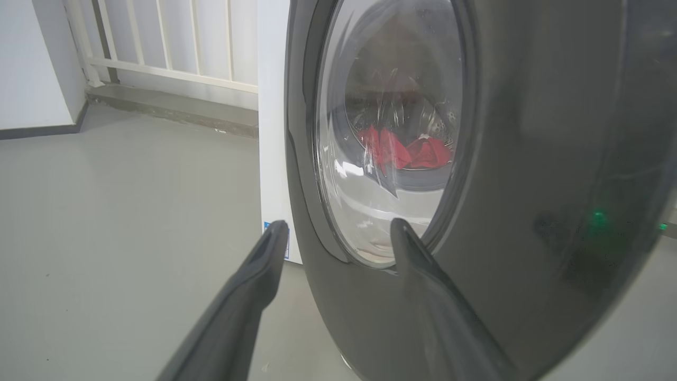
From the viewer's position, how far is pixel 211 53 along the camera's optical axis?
3.829ft

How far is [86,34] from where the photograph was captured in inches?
48.10

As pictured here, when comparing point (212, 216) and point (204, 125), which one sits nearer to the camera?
point (212, 216)

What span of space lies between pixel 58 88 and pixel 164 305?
48.58 inches

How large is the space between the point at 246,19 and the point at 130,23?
2.087 feet

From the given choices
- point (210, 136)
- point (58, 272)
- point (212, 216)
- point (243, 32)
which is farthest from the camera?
point (210, 136)

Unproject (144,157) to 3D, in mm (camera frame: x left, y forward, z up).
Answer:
(855, 1105, 213)

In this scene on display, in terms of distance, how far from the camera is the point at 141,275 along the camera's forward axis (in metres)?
0.619

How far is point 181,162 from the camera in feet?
3.643

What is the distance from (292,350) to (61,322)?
479 millimetres

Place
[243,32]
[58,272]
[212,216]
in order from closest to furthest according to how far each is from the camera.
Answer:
[58,272]
[212,216]
[243,32]

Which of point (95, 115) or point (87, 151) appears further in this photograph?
point (95, 115)

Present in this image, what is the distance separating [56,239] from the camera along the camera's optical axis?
2.187 feet

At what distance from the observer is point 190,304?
22.75 inches

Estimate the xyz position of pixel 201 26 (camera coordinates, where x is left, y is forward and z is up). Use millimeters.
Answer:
(609, 1105, 802)

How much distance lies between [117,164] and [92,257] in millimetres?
564

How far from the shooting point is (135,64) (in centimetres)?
128.8

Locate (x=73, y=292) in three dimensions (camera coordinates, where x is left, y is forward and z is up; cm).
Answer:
(60.0, 55.3, -19.6)

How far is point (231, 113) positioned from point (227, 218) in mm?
738

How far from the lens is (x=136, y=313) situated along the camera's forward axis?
1.777ft

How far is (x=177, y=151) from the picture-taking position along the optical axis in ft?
3.873

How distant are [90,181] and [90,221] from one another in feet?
0.884

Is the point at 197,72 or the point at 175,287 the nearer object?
the point at 175,287
